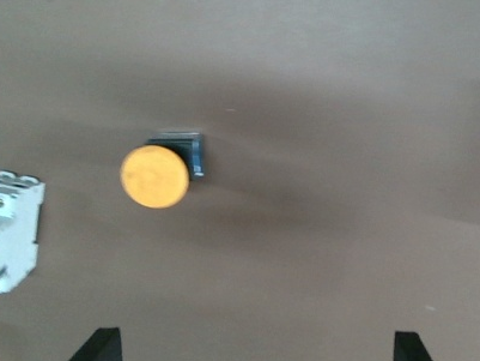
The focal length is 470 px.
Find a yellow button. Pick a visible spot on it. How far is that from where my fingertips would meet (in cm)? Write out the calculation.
Where the fingertips would meet: at (262, 343), depth ≈ 16.4 cm
Yellow button: at (155, 175), depth ≈ 28.1 cm
Forward = object depth − fingertip depth = 28.1 − 16.4 = 11.7 cm
Right of the fingertips ≈ -7.3 cm
Down from the fingertips ≈ -5.9 cm
Total distance = √(forward² + right² + down²) = √(11.7² + (-7.3)² + (-5.9)²) = 15.0 cm
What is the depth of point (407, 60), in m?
0.345
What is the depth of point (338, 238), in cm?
37.9
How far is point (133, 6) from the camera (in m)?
0.328
